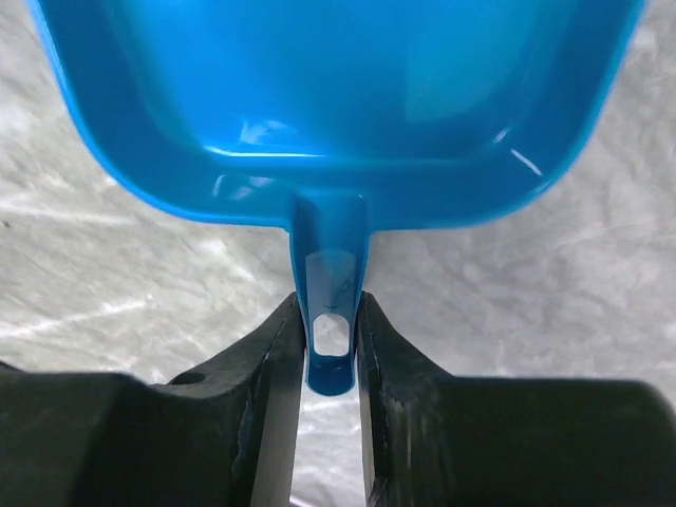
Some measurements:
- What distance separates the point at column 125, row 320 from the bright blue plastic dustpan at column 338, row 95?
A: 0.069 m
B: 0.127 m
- B: 0.127 m
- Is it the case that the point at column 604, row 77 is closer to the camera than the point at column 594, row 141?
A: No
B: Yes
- B: Yes
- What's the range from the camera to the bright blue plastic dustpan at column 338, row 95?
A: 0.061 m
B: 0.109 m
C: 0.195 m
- B: 0.109 m
